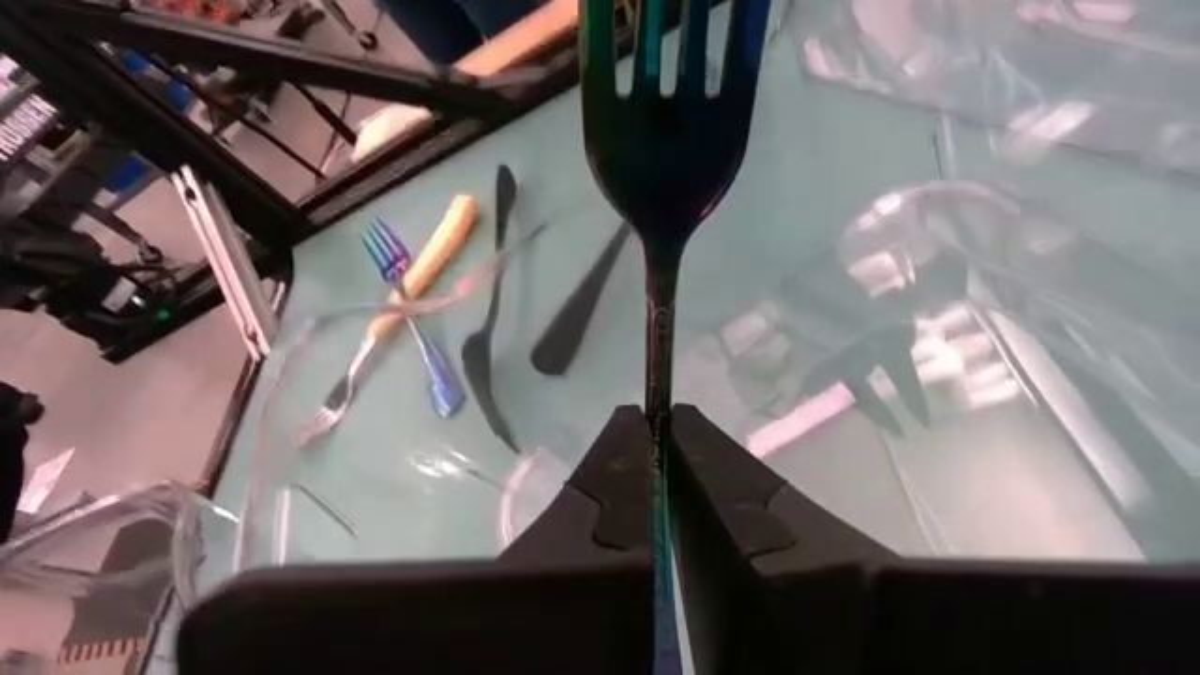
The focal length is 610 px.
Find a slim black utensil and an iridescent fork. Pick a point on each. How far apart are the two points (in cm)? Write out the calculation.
Slim black utensil: pixel (559, 340), depth: about 30.8 cm
Iridescent fork: pixel (385, 246), depth: about 42.1 cm
Gap across the image: about 14.2 cm
Depth gap = 42.1 - 30.8 = 11.3 cm
Distance = sqrt(gap across the image^2 + depth gap^2) = sqrt(14.2^2 + 11.3^2) = 18.1 cm
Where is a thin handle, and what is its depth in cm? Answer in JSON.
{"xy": [447, 240], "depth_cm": 40.0}
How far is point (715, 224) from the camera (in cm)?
29.7
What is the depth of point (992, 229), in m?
0.22
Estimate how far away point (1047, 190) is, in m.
0.22
